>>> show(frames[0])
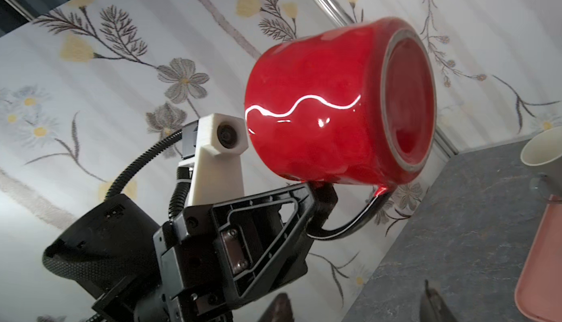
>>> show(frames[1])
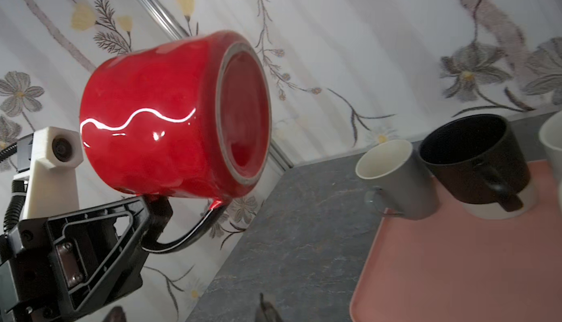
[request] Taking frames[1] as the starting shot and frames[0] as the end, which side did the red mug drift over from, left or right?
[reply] Left.
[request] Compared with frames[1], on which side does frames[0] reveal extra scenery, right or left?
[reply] Left.
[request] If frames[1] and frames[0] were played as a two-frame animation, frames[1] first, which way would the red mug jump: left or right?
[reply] Right.
